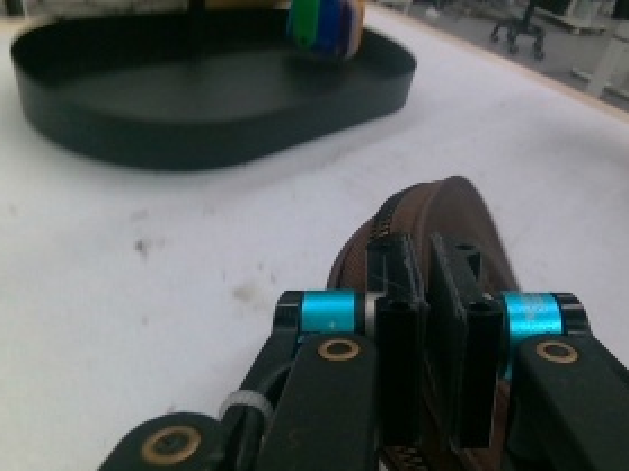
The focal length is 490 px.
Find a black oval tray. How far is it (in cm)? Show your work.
Pixel: (163, 91)
Edges: (21, 99), (410, 80)
Size in pixels = sqrt((410 - 21)^2 + (99 - 80)^2) = 389 px
Physical size: about 24.8 cm
Distance = focal length * physical size / size in pixels = 490 * 24.8 / 389 = 31.2 cm
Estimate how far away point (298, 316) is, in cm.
9.0
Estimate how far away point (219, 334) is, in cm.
18.8
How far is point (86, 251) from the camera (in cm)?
20.4
